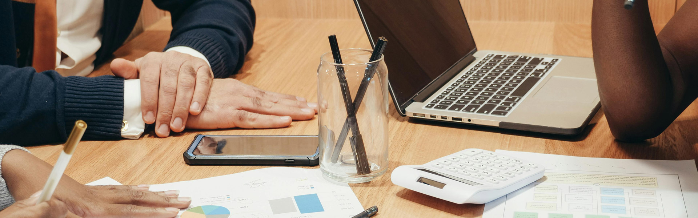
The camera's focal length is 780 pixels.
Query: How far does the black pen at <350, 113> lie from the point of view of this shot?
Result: roughly 30.5 inches
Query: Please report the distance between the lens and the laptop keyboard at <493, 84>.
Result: roughly 39.9 inches
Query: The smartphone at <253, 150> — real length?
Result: roughly 5.8 inches
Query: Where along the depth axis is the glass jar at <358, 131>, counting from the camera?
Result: roughly 30.8 inches
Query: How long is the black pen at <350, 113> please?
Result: roughly 5.6 inches
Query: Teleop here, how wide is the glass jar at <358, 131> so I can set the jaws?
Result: roughly 2.7 inches
